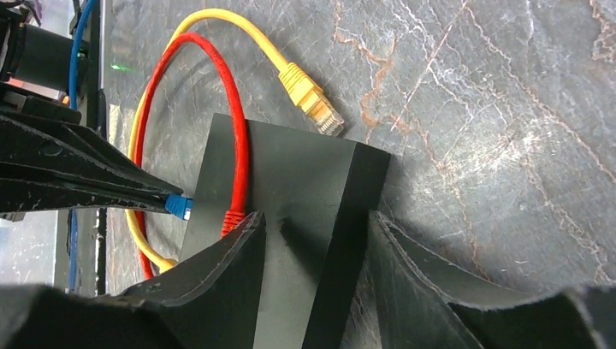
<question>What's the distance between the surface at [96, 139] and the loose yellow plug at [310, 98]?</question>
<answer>Approximately 160 mm.</answer>
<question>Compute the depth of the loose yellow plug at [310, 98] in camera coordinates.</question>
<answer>That's 173 mm.</answer>
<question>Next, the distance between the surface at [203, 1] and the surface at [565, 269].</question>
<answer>285 mm or so.</answer>
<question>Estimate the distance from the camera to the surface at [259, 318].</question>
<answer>Maybe 156 mm.</answer>
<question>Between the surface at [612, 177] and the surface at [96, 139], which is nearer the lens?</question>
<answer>The surface at [612, 177], it seems.</answer>
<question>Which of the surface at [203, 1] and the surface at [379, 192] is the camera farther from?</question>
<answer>The farther one is the surface at [203, 1].</answer>
